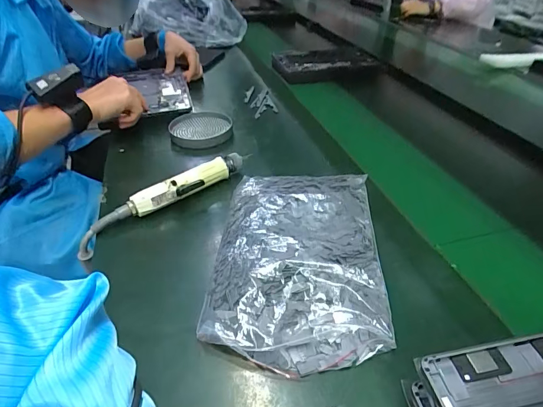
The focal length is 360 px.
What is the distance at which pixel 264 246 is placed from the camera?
0.41 meters

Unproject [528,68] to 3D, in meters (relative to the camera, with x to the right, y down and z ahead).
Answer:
(0.735, -0.387, 1.040)

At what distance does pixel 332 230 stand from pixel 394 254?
0.249 ft

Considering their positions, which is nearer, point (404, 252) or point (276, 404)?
point (276, 404)

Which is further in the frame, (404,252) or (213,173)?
(213,173)

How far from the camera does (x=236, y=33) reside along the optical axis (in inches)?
47.72

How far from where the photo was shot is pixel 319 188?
19.34 inches

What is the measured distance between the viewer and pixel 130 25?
3.981 feet

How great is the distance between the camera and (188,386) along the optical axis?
0.32 meters

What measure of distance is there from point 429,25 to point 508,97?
715 millimetres

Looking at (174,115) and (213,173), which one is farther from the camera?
(174,115)

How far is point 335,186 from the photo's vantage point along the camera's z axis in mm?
496

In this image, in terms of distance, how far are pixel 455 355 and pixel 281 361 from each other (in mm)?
141

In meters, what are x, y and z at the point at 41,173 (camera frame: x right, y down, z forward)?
(-0.434, -0.057, 0.686)

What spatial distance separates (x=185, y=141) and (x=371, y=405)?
19.75 inches

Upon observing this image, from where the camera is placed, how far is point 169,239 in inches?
18.17

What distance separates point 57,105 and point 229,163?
0.855 feet

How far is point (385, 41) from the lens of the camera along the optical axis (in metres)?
1.70

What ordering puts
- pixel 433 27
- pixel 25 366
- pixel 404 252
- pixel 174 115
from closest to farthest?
pixel 25 366, pixel 404 252, pixel 174 115, pixel 433 27

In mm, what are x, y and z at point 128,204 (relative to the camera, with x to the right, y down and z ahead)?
(-188, 1, 479)

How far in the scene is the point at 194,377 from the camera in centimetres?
32.1

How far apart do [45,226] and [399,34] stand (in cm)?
161.5

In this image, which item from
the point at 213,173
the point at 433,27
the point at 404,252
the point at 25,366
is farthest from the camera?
the point at 433,27
